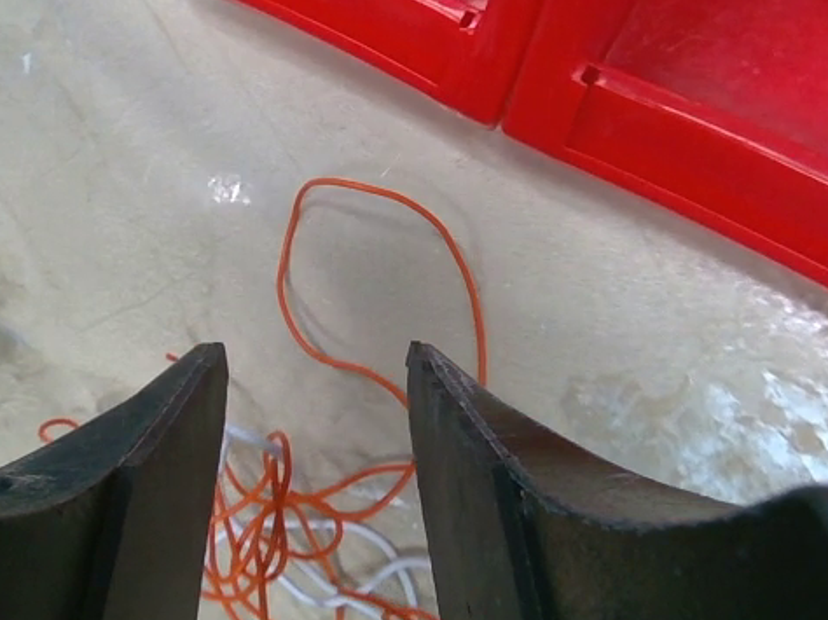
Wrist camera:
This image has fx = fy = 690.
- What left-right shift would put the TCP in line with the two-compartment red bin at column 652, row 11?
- 8.8 cm to the right
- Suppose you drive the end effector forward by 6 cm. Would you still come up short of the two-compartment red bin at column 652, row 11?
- yes
